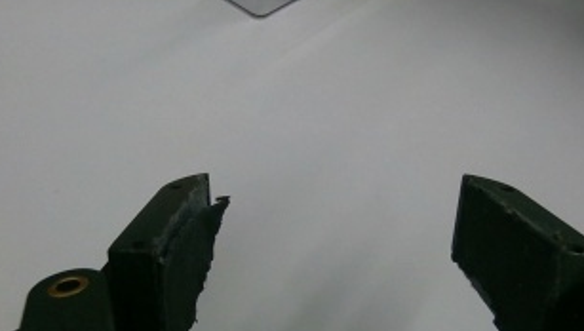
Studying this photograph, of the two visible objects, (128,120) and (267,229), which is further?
(128,120)

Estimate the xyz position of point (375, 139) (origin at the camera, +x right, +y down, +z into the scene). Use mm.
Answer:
(49, -15, 242)

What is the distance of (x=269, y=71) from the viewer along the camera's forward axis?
27.2cm

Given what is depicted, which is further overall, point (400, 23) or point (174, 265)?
point (400, 23)

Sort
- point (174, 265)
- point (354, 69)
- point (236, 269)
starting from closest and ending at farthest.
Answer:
point (174, 265), point (236, 269), point (354, 69)

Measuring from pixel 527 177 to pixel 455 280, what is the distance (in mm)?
83

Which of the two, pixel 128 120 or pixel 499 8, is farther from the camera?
pixel 499 8

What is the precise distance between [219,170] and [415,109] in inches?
4.99

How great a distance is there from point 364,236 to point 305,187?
0.133ft

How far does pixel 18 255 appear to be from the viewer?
18.9 cm

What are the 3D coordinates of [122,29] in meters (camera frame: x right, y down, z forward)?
(-0.118, -0.094, 0.291)

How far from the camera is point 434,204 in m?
0.217

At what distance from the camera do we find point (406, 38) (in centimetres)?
29.9

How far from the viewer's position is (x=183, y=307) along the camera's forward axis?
0.079 meters

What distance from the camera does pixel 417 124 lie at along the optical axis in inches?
9.86

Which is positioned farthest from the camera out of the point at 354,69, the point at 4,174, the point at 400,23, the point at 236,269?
the point at 400,23

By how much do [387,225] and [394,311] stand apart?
1.71 inches

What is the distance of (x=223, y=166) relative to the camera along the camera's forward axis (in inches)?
8.87

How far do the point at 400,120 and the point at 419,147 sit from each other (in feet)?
0.073

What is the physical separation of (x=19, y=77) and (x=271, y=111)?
6.21 inches

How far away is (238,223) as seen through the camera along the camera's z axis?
0.673 ft

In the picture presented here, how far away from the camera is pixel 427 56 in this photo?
0.289 meters

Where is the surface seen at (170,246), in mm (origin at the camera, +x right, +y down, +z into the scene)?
(-22, 15, 74)
